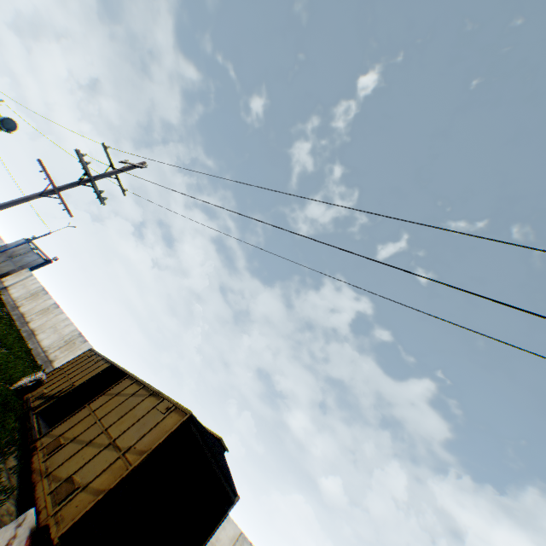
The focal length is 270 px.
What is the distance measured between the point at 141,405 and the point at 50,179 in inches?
362

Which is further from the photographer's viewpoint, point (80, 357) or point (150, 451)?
point (80, 357)

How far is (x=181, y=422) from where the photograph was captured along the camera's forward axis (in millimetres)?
6992

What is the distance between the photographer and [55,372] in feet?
49.0

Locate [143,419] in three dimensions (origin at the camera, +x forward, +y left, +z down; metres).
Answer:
(7.83, 3.71, 4.20)

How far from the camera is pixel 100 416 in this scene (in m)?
8.84

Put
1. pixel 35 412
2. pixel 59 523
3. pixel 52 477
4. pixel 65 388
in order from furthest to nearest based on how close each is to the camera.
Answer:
pixel 65 388, pixel 35 412, pixel 52 477, pixel 59 523

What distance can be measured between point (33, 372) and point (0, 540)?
16024mm

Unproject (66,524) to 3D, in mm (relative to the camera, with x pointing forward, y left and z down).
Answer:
(5488, 4159, 5051)

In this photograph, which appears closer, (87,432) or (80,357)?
(87,432)

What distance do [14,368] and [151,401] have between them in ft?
39.5

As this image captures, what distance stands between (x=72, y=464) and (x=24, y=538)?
1.54 meters

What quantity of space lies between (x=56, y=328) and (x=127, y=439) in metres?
24.9

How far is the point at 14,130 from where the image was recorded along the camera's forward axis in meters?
17.1

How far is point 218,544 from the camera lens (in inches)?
519

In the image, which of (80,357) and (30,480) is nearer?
(30,480)

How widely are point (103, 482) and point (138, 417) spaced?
6.03ft

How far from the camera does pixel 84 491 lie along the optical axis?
6.11 meters

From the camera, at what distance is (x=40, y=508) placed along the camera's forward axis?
612 cm

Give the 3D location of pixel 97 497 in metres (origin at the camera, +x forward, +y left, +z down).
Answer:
(5.74, 3.69, 4.73)

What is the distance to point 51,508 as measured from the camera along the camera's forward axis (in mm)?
5984

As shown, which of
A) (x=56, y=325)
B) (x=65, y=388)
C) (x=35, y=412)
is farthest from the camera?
(x=56, y=325)

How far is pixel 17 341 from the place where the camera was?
67.6 feet
